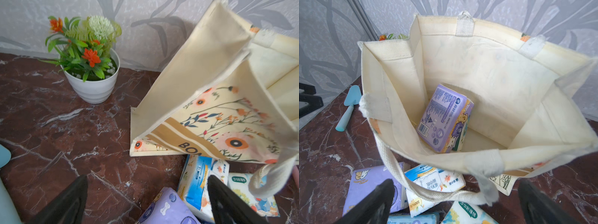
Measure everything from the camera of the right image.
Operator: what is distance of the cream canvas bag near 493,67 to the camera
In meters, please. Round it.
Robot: about 0.29 meters
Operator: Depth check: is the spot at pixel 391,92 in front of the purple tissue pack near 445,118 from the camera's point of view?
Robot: yes
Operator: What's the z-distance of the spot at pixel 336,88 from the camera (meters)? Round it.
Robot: about 0.63 meters
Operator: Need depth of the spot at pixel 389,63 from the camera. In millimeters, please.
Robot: about 217 millimeters
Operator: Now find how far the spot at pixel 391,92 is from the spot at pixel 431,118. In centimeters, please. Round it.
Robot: about 13 centimeters
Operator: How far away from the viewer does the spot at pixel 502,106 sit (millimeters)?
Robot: about 296 millimeters
